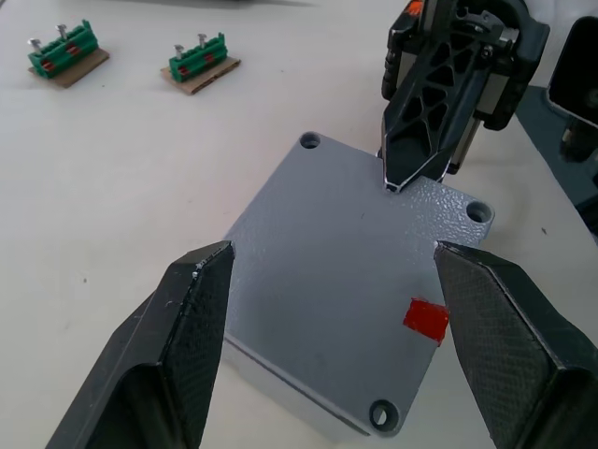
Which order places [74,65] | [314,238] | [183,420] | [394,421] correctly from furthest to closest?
1. [74,65]
2. [314,238]
3. [394,421]
4. [183,420]

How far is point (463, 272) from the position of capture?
8.6 cm

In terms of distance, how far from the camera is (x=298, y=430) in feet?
0.45

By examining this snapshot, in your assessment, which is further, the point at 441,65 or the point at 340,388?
the point at 441,65

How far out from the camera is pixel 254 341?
10.4 centimetres

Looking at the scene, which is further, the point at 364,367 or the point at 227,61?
the point at 227,61

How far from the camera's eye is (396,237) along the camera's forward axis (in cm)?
11.9

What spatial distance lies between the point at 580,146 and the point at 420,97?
0.10 m

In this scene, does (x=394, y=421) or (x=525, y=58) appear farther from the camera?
(x=525, y=58)

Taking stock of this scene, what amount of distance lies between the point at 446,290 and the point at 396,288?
1.8cm

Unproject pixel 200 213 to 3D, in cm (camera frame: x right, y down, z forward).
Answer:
(-5.2, -0.4, 19.1)

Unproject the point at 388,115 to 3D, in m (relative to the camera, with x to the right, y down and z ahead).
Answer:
(0.033, -0.040, 0.138)

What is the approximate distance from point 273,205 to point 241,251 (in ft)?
0.07

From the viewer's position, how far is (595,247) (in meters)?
0.22

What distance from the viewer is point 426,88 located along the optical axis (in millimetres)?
138

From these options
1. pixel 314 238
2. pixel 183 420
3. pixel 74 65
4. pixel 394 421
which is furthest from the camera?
pixel 74 65

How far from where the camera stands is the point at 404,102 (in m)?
0.14

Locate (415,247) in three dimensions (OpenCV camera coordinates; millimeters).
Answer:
(37, 8, 117)

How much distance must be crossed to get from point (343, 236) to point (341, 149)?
3.7 centimetres

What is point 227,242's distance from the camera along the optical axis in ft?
0.31

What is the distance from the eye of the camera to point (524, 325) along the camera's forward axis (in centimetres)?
6.3

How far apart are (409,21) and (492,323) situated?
0.14 m

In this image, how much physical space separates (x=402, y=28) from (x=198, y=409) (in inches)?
6.36
